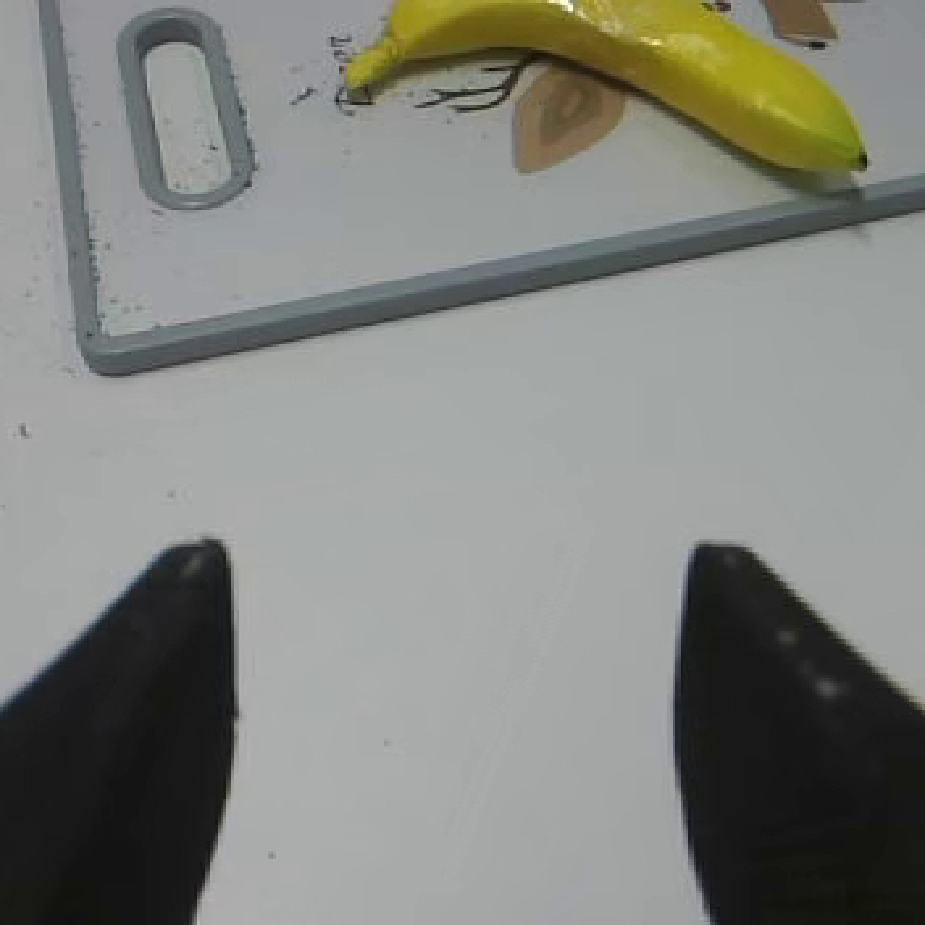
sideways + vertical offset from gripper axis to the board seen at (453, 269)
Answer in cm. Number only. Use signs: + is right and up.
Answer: [0.2, -7.0]
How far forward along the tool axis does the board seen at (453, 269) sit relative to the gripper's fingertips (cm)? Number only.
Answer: 31.0
